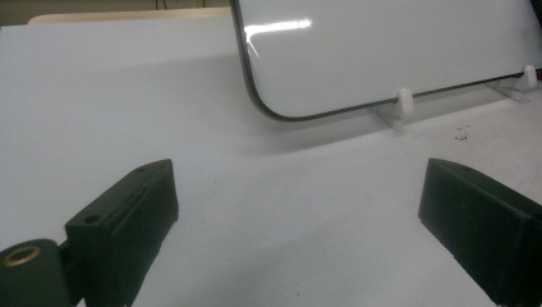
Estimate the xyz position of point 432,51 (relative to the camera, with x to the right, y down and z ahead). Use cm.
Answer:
(13.9, -8.8, 23.7)

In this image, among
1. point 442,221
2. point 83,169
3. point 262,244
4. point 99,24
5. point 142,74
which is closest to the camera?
point 442,221

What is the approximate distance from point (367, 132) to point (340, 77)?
2.32 inches

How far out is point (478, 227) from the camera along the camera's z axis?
7.4 centimetres

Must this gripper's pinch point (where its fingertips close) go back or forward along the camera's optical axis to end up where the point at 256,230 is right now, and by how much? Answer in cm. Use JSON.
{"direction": "forward", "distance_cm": 5.3}

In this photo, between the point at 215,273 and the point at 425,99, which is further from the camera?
the point at 425,99

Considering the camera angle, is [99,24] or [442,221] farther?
[99,24]

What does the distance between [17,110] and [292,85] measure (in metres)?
0.219

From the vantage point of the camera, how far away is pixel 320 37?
0.653 ft

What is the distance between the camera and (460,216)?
0.263 feet

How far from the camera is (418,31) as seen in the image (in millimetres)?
230

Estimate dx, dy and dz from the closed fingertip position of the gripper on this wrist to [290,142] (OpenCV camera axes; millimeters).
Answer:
(6, -16, 109)

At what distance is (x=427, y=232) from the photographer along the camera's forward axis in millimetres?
175

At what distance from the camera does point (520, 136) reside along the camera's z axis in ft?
0.839

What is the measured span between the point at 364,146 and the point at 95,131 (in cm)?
21.3

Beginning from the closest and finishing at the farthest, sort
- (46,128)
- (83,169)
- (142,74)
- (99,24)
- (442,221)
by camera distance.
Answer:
(442,221) < (83,169) < (46,128) < (142,74) < (99,24)

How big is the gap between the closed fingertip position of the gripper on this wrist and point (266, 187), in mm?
79

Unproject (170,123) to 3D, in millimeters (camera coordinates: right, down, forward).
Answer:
(-82, -25, 226)

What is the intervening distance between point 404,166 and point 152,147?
192mm

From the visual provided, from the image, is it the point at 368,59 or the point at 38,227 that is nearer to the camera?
the point at 38,227

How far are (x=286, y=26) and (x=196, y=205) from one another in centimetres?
13.4

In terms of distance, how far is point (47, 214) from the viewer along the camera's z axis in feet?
0.532

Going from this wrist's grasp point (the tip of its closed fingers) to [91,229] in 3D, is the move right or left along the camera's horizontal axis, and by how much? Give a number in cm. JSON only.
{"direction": "left", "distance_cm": 4.6}

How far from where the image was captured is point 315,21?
19.7 cm

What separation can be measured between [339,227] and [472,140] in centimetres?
16.5

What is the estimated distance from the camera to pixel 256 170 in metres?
0.199

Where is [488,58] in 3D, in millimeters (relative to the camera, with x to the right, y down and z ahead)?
(208, -91, 263)
